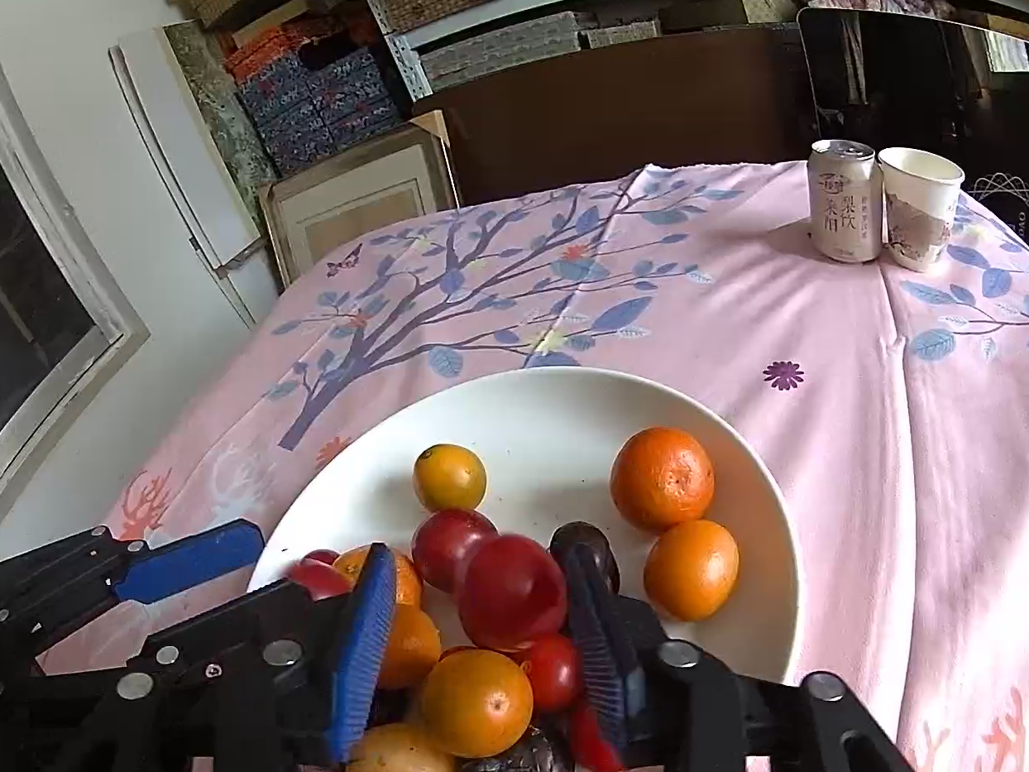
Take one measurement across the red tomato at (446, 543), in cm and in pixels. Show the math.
Physical span ≈ 3.7 cm
Edge pixels: (422, 576), (472, 510)
Span in pixels = √((472 - 422)² + (576 - 510)²) = 83 px
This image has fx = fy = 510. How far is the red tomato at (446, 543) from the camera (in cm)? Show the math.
Distance from the camera = focal length · physical span / span in pixels = 510 · 3.7 / 83 = 22.7 cm
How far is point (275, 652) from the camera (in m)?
0.077
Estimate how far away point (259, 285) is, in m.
1.483
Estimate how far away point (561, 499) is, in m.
0.253
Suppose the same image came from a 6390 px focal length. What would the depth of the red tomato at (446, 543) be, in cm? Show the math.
Distance from the camera = focal length · physical span / span in pixels = 6390 · 3.7 / 83 = 284.9 cm
